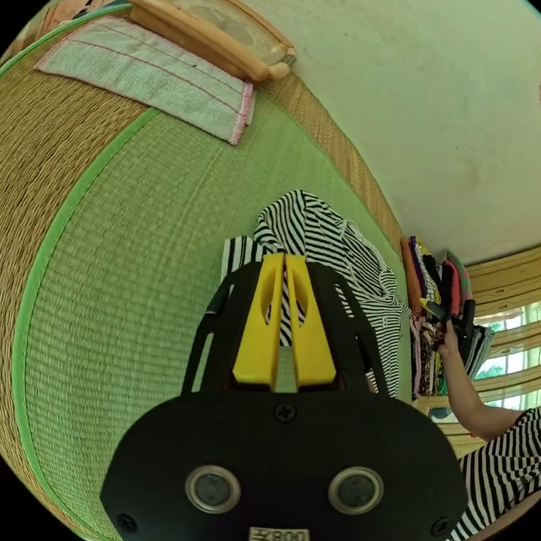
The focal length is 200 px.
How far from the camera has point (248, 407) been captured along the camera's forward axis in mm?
50

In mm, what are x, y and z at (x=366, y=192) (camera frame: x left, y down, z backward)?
(-414, -338, -759)

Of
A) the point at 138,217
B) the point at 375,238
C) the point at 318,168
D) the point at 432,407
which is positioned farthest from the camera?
the point at 432,407

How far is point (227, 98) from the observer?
0.865 ft

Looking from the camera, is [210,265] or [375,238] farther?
[375,238]

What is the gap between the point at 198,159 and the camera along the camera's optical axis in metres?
0.244

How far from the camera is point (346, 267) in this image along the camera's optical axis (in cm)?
46.8

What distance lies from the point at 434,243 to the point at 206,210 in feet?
5.772

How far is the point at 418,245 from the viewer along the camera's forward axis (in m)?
1.066

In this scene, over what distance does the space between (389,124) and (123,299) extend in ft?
3.373

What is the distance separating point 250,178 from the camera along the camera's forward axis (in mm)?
309

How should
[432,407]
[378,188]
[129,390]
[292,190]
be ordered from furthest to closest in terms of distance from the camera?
1. [432,407]
2. [378,188]
3. [292,190]
4. [129,390]

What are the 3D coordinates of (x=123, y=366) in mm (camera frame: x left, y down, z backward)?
(142, 92, -148)

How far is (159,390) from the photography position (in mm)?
166

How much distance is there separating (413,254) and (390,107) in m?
0.878

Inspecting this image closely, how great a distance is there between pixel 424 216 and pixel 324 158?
1026mm

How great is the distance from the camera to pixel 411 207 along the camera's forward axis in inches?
40.69

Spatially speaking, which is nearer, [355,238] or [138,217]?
[138,217]

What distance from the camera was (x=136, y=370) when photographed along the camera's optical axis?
156mm

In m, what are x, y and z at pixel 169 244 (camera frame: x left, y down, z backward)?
(0.114, -0.028, -0.206)

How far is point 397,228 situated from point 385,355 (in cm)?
95.3

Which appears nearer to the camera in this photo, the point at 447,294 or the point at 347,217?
the point at 347,217

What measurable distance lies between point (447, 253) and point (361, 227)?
1367 millimetres
